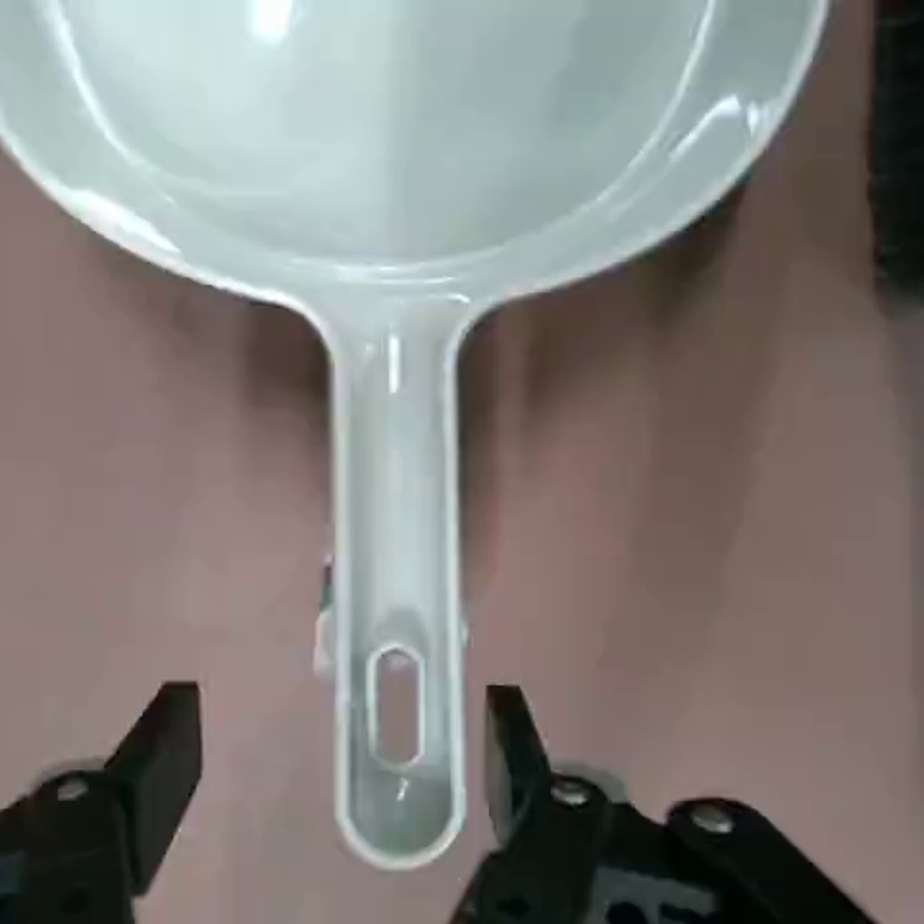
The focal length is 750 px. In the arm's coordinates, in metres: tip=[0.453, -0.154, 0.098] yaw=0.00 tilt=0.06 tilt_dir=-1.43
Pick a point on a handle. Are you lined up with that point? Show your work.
Handle: at (395, 578)
Going straight down, the gripper lands at: (346, 706)
Gap right in the image ≈ 0.010 m
Gap up in the image ≈ 0.024 m
Image right, in the arm's axes = (cos(yaw), sin(yaw)) = (cos(0.00), sin(0.00)) = (1.000, 0.000)
Image up, in the arm's axes = (-sin(yaw), cos(yaw)) = (0.000, 1.000)
Move = gap right × image right + gap up × image up = 0.010 × (1.000, 0.000) + 0.024 × (0.000, 1.000) = (0.010, 0.024) m
New position = tip + move = (0.453, -0.154) + (0.010, 0.024) = (0.463, -0.130) m
Length of the move = √(0.010² + 0.024²) = 0.026 m
Lined up (within 0.02 m)? 0.026 ≥ 0.02, so no
